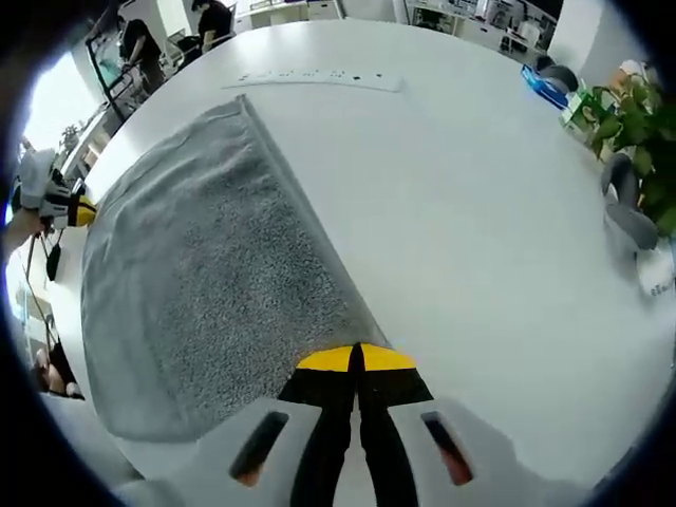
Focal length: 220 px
The distance from the camera to the spot at pixel (430,412) is 2 in.
The spot at pixel (229,306) sits 5 in from the camera.
Between the spot at pixel (487,164) and the spot at pixel (377,236), the one closer to the camera is the spot at pixel (377,236).
